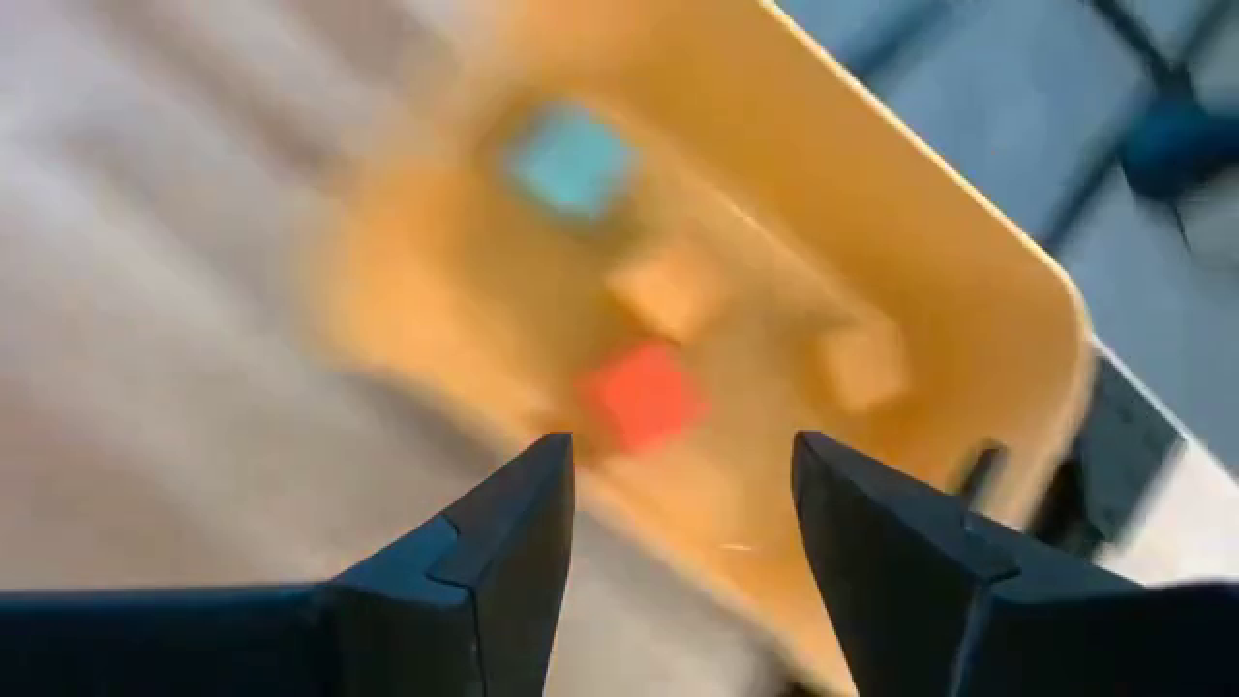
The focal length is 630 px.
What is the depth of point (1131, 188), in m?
1.417
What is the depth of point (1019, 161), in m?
1.347
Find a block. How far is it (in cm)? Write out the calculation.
Location: (570, 163)
Edge pixels: (531, 133), (616, 196)
Span in pixels = √((616 − 531)² + (196 − 133)²) = 106 px
Real span ≈ 3.7 cm
Depth = focal length × real span / span in pixels = 630 × 3.7 / 106 = 22.0 cm
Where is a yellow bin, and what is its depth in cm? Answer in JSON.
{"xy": [848, 239], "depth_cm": 23.1}
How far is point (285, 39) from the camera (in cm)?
21.2
